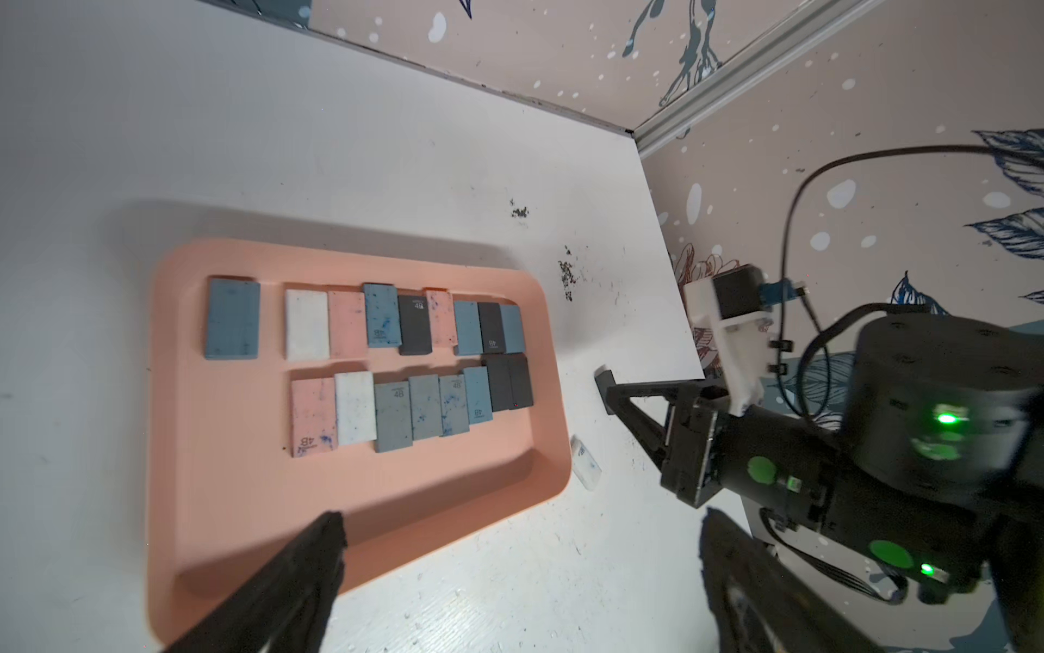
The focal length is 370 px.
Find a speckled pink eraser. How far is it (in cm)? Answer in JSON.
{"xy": [313, 404], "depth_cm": 23.5}
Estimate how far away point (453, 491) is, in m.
0.293
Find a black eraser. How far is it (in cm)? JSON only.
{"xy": [415, 320], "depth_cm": 29.3}
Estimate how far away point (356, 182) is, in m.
0.300
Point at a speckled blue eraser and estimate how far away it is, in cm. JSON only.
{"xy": [234, 302], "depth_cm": 22.1}
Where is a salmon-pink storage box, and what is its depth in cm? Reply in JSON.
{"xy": [234, 497], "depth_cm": 20.9}
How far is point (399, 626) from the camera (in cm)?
24.8
